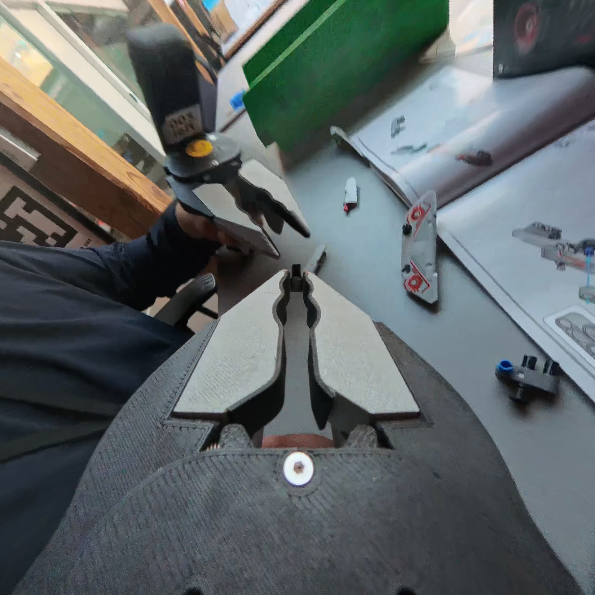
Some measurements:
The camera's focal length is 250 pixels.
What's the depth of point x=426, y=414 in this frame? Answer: 64 mm.
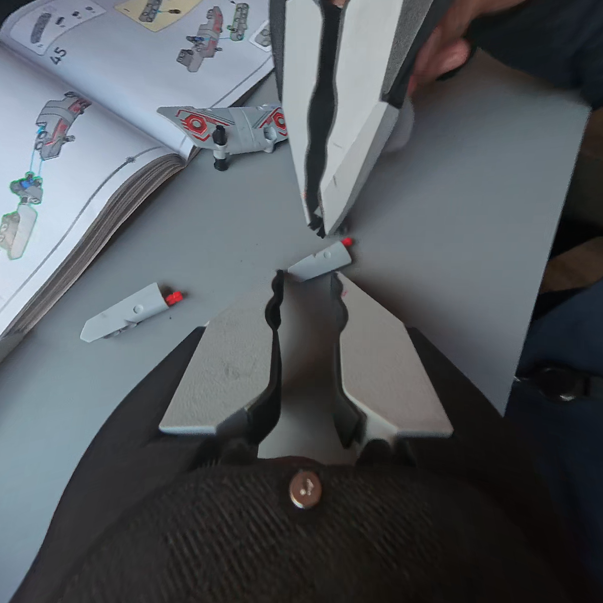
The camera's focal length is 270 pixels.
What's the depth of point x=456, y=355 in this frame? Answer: 160 mm.
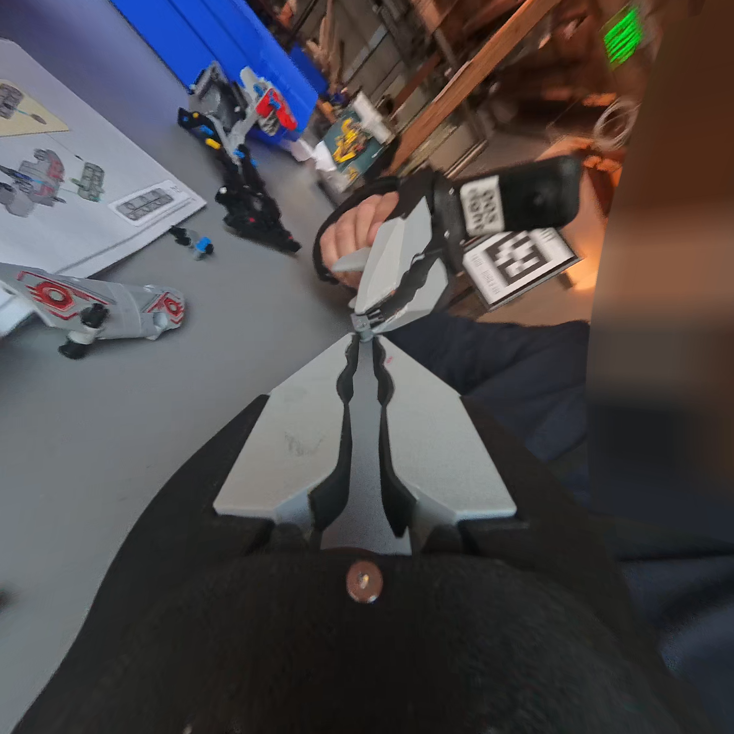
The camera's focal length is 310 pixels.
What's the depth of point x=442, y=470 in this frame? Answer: 72 mm.
